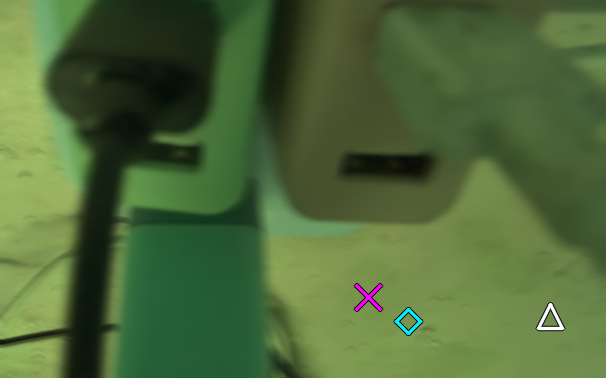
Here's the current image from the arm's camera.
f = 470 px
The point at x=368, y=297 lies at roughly 20.6 cm from the camera.
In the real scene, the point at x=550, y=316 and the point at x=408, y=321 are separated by 5.4 cm, point to point.
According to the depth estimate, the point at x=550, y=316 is 22.3 cm from the camera.
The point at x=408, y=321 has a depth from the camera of 21.7 cm.
